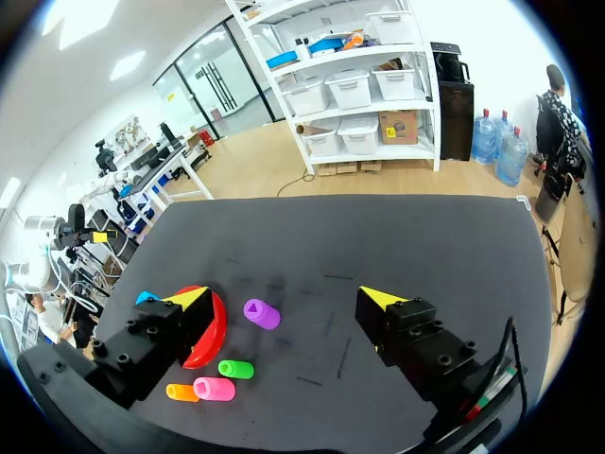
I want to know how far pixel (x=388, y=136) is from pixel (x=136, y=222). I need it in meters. 3.446 meters
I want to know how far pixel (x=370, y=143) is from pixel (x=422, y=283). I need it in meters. 1.299 meters
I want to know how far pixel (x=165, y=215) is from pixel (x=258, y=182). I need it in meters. 1.398 meters
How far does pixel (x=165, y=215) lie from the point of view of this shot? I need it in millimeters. 708 millimeters
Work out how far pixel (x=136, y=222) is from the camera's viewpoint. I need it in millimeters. 2454 millimeters
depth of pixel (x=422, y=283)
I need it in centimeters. 23.0 centimeters
